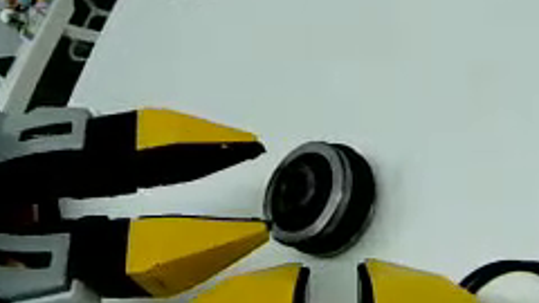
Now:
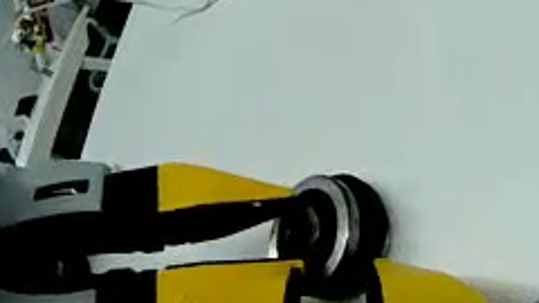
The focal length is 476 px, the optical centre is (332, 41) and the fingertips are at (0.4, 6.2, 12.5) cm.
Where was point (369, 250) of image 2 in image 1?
[356, 211]
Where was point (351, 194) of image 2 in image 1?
[346, 159]
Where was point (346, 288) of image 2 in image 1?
[332, 244]
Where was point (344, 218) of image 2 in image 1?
[338, 181]
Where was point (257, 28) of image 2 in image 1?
[264, 8]
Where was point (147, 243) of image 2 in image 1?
[122, 187]
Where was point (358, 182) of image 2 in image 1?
[351, 151]
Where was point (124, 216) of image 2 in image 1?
[105, 157]
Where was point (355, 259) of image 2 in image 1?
[344, 218]
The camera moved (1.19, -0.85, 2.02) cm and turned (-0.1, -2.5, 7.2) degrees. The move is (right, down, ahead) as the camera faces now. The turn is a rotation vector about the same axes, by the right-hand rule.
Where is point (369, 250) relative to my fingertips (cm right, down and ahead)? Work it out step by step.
Match in image 1: (356, 211)
Lens distortion: too large to triangulate
Depth by eye ≈ 13.6 cm
Right of the camera ≈ 1.1 cm
Down from the camera ≈ 6.4 cm
From the fingertips = (right, down, depth) - fingertips = (1.1, 6.4, 13.6) - (0.4, 6.2, 12.5) = (0.7, 0.2, 1.1) cm
Between the fingers? maybe
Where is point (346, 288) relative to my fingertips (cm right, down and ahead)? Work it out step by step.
Match in image 1: (332, 244)
Lens distortion: too large to triangulate
Depth by eye ≈ 13.6 cm
Right of the camera ≈ 0.5 cm
Down from the camera ≈ 7.8 cm
From the fingertips = (right, down, depth) - fingertips = (0.5, 7.8, 13.6) - (0.4, 6.2, 12.5) = (0.1, 1.6, 1.1) cm
Between the fingers? maybe
